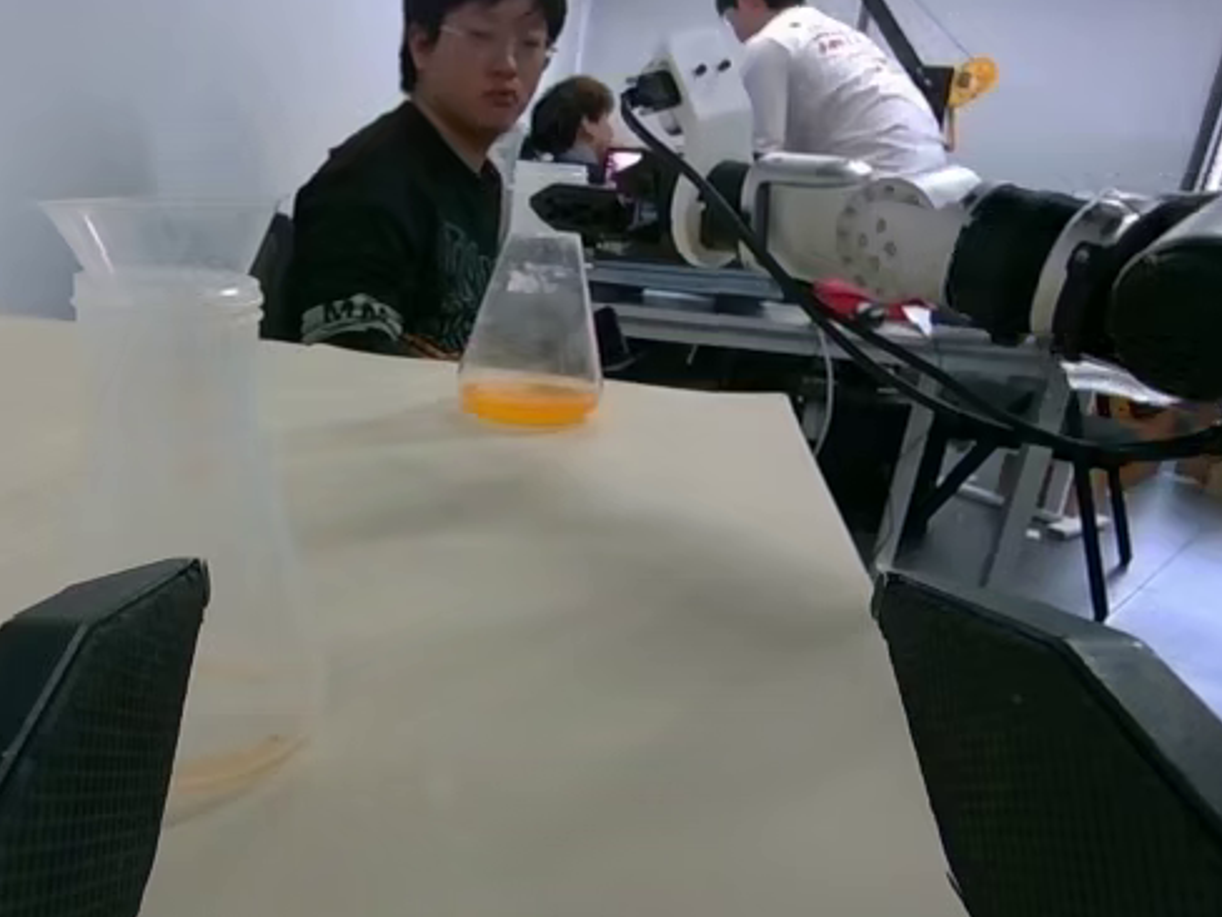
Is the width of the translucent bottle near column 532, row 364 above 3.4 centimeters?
yes
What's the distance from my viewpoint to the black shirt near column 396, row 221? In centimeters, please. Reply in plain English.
The black shirt near column 396, row 221 appears at a camera distance of 98.1 centimeters.
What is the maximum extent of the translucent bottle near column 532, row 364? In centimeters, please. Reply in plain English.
The span of the translucent bottle near column 532, row 364 along its longest direction is 11.1 centimeters.
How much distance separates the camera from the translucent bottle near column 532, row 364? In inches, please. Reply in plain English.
Along the camera's viewing axis, the translucent bottle near column 532, row 364 is 22.5 inches out.
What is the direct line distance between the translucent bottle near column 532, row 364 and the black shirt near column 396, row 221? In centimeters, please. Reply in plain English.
The estimated distance from the black shirt near column 396, row 221 to the translucent bottle near column 532, row 364 is 47.5 centimeters.
